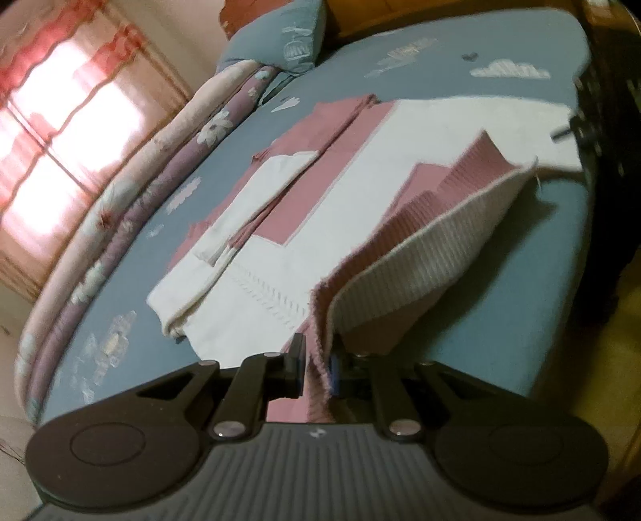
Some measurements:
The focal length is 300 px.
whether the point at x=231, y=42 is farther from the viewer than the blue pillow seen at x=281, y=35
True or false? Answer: true
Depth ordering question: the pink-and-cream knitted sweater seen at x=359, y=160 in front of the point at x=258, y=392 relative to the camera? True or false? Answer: false
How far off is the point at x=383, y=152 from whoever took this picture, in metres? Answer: The point at x=383, y=152 sits about 0.328 metres away.
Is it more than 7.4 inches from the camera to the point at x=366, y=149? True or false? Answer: true
